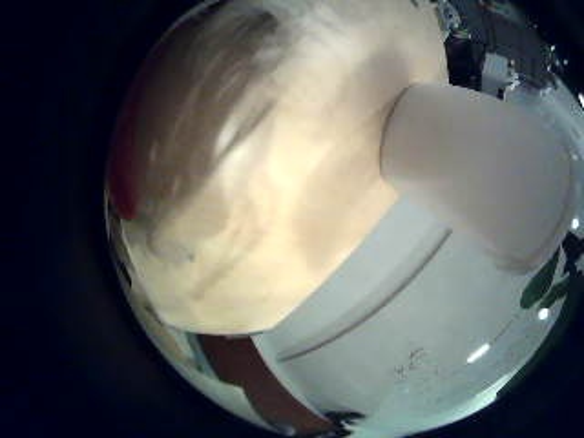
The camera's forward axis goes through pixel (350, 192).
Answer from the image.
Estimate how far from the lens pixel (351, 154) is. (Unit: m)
0.131 metres
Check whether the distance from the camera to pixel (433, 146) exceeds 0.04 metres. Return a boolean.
True
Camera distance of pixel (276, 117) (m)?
0.073 metres
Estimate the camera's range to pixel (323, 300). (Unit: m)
0.695 metres
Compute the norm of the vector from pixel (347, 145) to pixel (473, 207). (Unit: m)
0.124 metres
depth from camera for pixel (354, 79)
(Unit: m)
0.089 metres
